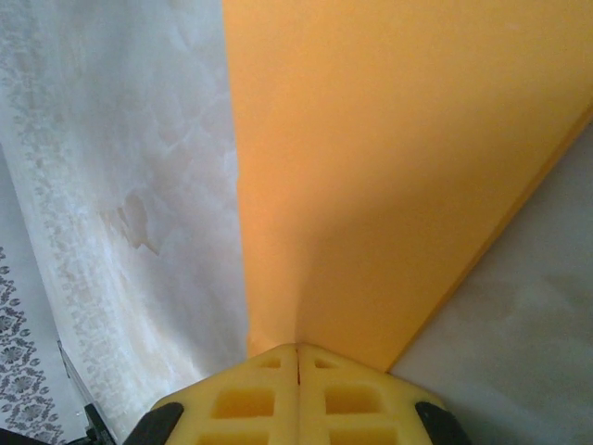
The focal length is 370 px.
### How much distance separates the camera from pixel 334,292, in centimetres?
Approx. 8.0 cm.

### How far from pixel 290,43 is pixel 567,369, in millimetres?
Approx. 70 mm.

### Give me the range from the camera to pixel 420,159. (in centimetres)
Approx. 5.7 cm.

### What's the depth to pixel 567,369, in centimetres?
Approx. 4.9 cm.

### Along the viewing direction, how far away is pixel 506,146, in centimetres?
Approx. 4.8 cm.

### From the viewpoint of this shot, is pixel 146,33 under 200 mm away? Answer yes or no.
Yes.

